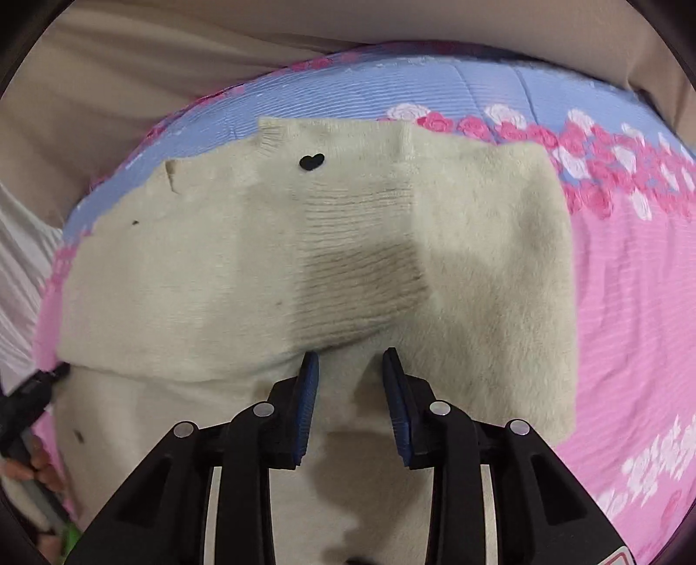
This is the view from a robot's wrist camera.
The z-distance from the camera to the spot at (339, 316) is 125 mm.
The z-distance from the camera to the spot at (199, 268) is 154 mm.
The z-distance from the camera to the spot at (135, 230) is 203 mm.
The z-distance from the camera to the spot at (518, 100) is 172 mm.
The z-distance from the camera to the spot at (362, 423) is 115 mm.
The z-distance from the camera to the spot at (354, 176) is 165 mm.
